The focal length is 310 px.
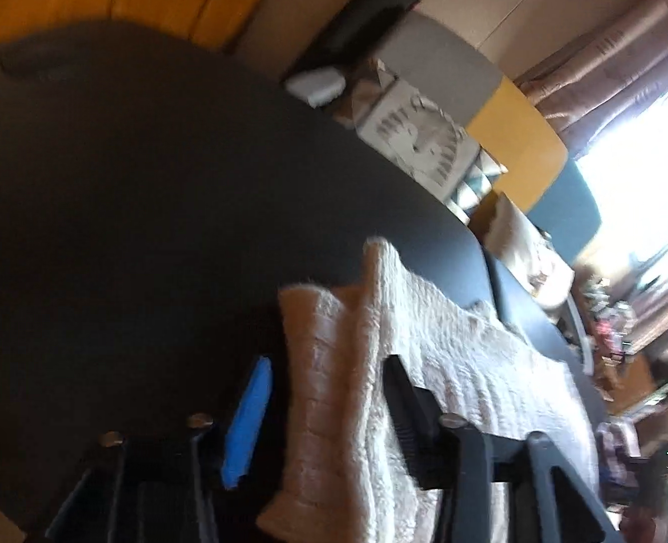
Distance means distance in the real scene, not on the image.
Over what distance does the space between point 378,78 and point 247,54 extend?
0.72 metres

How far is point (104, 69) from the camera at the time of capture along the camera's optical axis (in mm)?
222

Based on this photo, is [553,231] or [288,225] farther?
[553,231]

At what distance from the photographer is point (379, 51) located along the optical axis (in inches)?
30.40

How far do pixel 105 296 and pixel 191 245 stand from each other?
0.217 feet

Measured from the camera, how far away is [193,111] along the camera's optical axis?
0.846 ft

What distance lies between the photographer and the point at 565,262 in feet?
3.28

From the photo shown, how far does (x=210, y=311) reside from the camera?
165mm

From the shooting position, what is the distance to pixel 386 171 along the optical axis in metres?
0.42

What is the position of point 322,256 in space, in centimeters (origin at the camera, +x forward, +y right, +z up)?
(24.7, -0.9, 1.2)

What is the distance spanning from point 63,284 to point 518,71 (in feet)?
4.62

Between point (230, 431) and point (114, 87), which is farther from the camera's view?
point (114, 87)

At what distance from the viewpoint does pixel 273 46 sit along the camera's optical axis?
1019 mm

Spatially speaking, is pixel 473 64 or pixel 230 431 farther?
pixel 473 64

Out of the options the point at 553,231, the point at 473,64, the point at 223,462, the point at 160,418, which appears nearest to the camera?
the point at 223,462

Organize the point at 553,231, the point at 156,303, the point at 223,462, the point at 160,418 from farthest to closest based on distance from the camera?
the point at 553,231 > the point at 156,303 > the point at 160,418 > the point at 223,462

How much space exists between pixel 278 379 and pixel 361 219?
196 millimetres

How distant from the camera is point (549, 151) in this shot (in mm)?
821

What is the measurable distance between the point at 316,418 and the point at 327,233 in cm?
16.8

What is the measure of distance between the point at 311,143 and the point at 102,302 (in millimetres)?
293

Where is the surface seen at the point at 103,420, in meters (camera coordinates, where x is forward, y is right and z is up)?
(0.099, -0.106, -0.068)

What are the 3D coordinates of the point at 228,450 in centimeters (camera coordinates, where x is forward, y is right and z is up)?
(6.8, -2.8, -4.7)

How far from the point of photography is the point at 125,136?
0.19m
